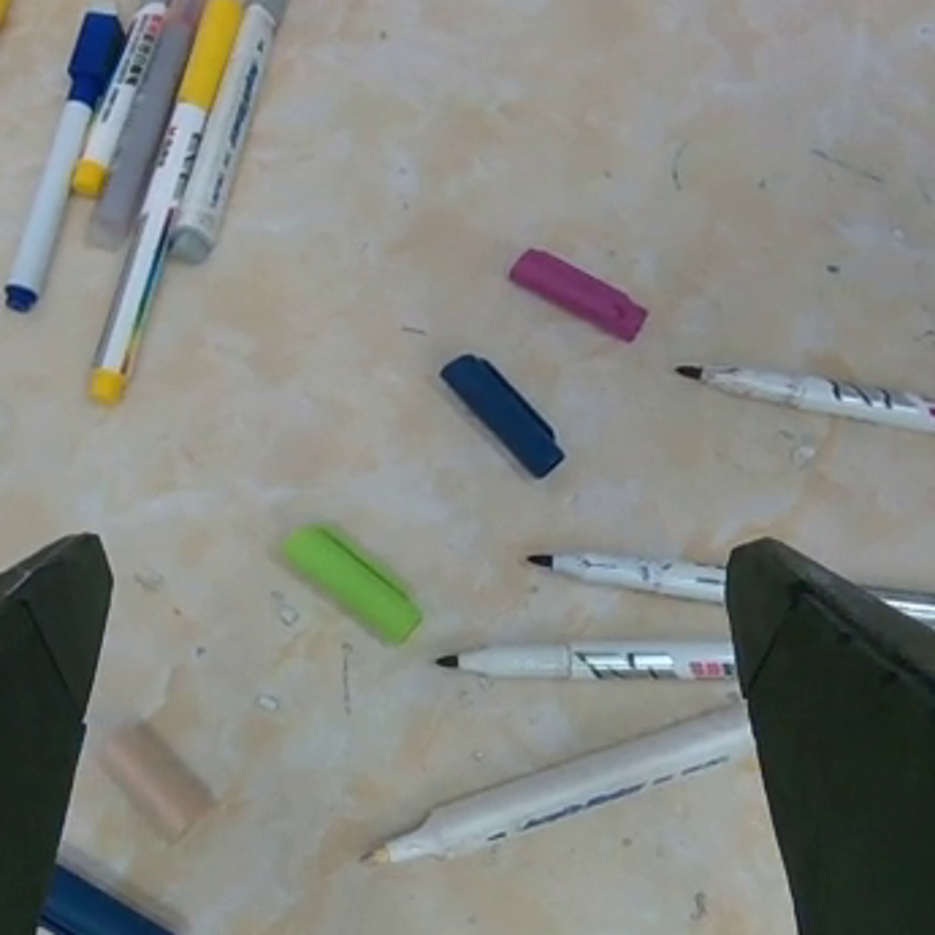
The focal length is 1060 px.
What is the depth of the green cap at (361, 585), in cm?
28.6
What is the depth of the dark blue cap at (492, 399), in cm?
30.2
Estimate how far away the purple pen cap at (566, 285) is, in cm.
31.5
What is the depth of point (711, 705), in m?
0.283
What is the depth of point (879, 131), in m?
0.347
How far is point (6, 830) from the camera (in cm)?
11.2
